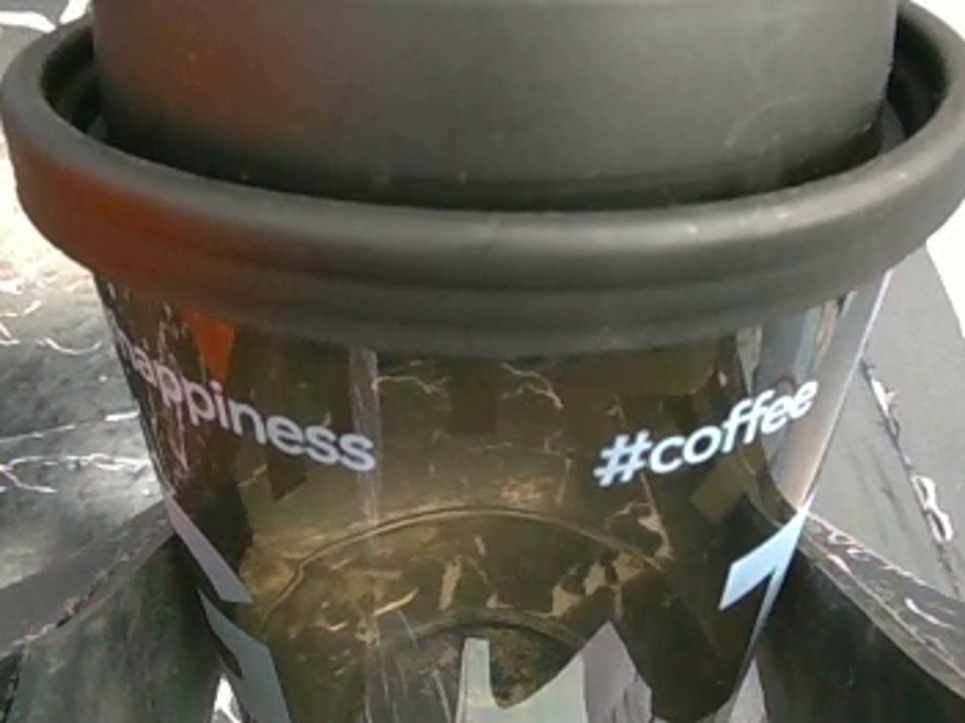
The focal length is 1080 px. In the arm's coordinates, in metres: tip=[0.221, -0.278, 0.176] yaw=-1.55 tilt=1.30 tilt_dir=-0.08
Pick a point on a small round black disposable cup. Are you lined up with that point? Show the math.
Small round black disposable cup: pixel (487, 482)
Where the gripper would land if it went straight down: (498, 520)
Offset right in the picture ≈ -0.022 m
Offset up in the picture ≈ -0.016 m (measured parallel to the ground, though from here the point appears above the landing spot)
Picture right, in the arm's axes = (cos(yaw), sin(yaw)) = (cos(-1.55), sin(-1.55)) = (0.021, -1.000)
Picture up, in the arm's axes = (-sin(yaw), cos(yaw)) = (1.000, 0.021)
Move = offset right × picture right + offset up × picture up = -0.022 × (0.021, -1.000) + (-0.016) × (1.000, 0.021) = (-0.016, 0.022) m
Target = tip + move = (0.221, -0.278) + (-0.016, 0.022) = (0.205, -0.256) m
Distance to move = √((-0.016)² + 0.022²) = 0.027 m
Lined up (within 0.02 m)? 0.027 ≥ 0.02, so no
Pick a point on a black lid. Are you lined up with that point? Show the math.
Black lid: pixel (413, 42)
Where the gripper would land if it went straight down: (498, 520)
Offset right in the picture ≈ -0.037 m
Offset up in the picture ≈ 0.006 m
Picture right, in the arm's axes = (cos(yaw), sin(yaw)) = (cos(-1.55), sin(-1.55)) = (0.021, -1.000)
Picture up, in the arm's axes = (-sin(yaw), cos(yaw)) = (1.000, 0.021)
Move = offset right × picture right + offset up × picture up = -0.037 × (0.021, -1.000) + 0.006 × (1.000, 0.021) = (0.005, 0.037) m
Target = tip + move = (0.221, -0.278) + (0.005, 0.037) = (0.226, -0.241) m
Distance to move = √(0.005² + 0.037²) = 0.037 m
Lined up (within 0.02 m)? 0.037 ≥ 0.02, so no
